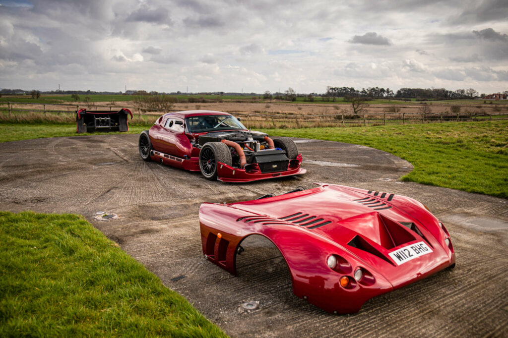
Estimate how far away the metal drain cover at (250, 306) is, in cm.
286.1
